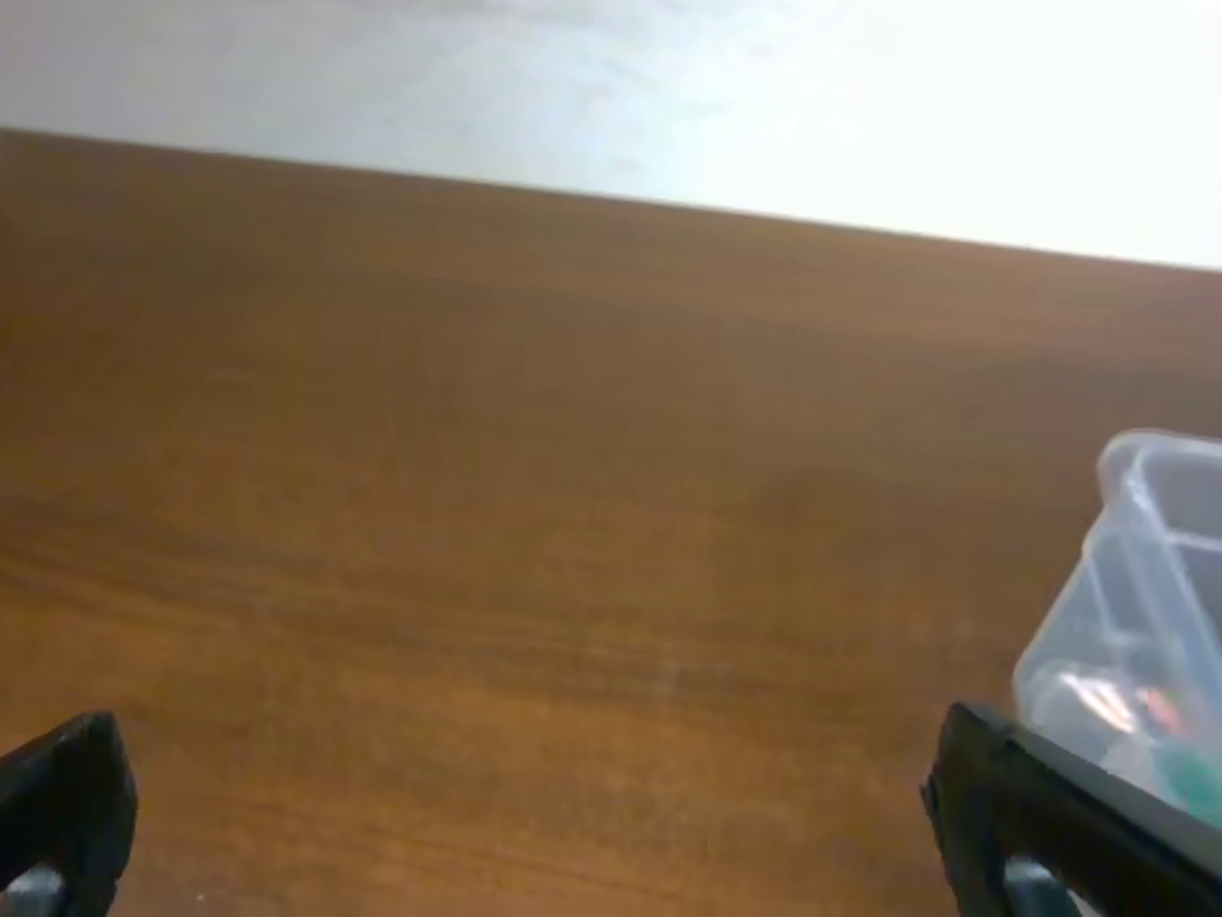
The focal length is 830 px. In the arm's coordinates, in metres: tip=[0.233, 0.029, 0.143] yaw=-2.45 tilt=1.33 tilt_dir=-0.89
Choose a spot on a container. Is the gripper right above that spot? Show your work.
Container: pixel (1185, 666)
Going straight down, the gripper lands: below the picture
Offset right in the picture ~ 0.156 m
Offset up in the picture ~ 0.066 m
Picture right, in the arm's axes = (cos(yaw), sin(yaw)) = (cos(-2.45), sin(-2.45)) = (-0.770, -0.638)
Picture up, in the arm's axes = (-sin(yaw), cos(yaw)) = (0.638, -0.770)
Move = offset right * picture right + offset up * picture up = 0.156 * (-0.770, -0.638) + 0.066 * (0.638, -0.770) = (-0.078, -0.150) m
Target = tip + move = (0.233, 0.029) + (-0.078, -0.150) = (0.155, -0.121) m
Distance to move = sqrt((-0.078)**2 + (-0.150)**2) = 0.169 m
Lined up (within 0.02 m)? 0.169 >= 0.02, so no
